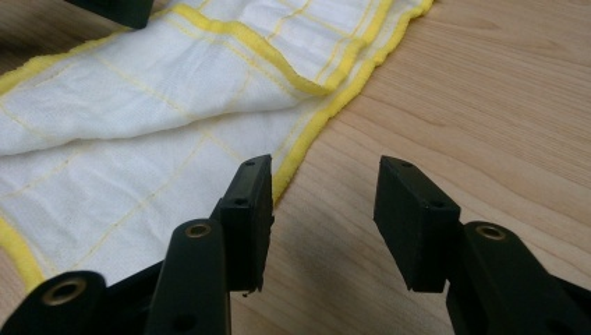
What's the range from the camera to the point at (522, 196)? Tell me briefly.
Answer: 12.9 cm, roughly.
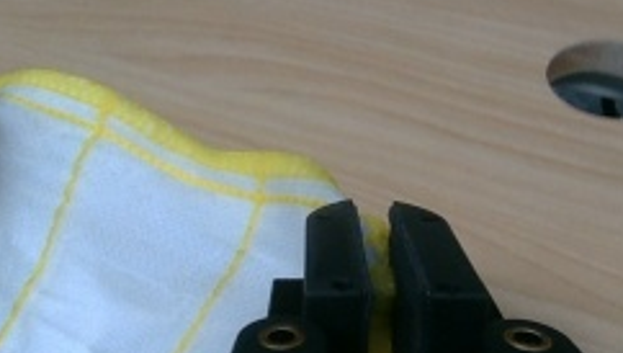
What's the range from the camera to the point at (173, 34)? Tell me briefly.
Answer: 29.8 cm, roughly.
